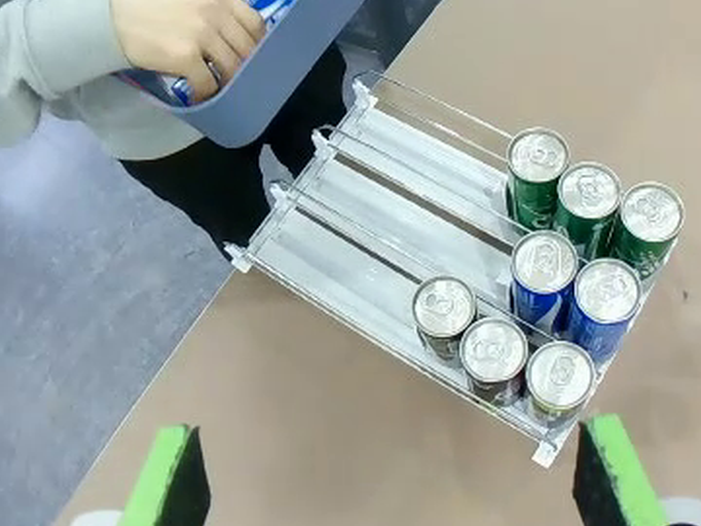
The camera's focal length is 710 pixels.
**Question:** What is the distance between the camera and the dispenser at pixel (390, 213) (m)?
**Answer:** 0.716 m.

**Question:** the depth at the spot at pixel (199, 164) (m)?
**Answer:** 0.874 m.

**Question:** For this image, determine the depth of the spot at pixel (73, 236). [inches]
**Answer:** 75.0 in.

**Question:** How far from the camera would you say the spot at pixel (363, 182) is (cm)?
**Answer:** 73.6 cm.

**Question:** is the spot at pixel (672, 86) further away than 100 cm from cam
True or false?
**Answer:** False.

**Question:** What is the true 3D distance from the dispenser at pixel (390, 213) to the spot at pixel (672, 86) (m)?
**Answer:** 0.346 m.

